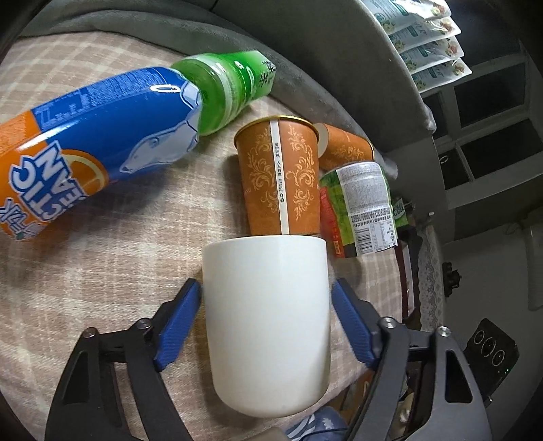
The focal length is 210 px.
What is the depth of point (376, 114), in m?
0.32
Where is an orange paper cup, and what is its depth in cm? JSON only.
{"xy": [278, 153], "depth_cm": 13.3}
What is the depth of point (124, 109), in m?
0.06
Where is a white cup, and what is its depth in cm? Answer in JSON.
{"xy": [266, 294], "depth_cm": 8.5}
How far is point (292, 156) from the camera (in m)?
0.13
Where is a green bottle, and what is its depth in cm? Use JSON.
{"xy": [229, 81], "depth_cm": 11.1}
